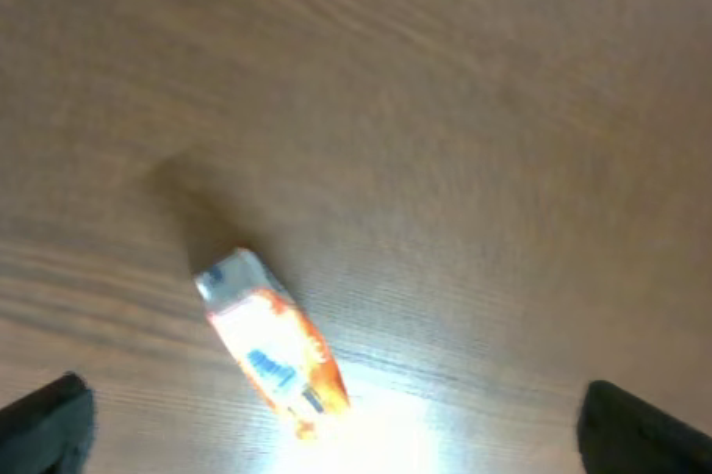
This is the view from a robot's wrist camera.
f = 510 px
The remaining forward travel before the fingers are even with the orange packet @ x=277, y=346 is 0.082m.
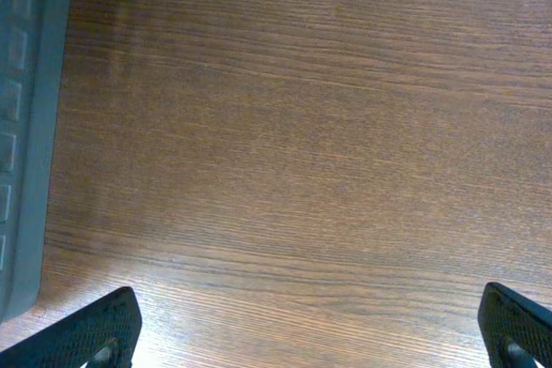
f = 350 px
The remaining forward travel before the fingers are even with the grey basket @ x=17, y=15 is 0.197m.
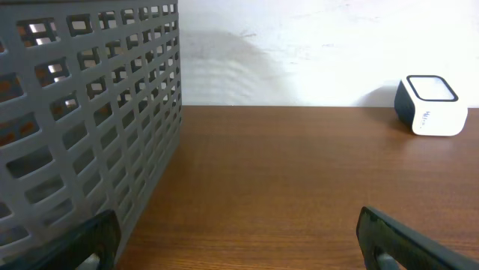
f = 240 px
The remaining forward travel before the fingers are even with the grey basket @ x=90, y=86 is 0.112m.
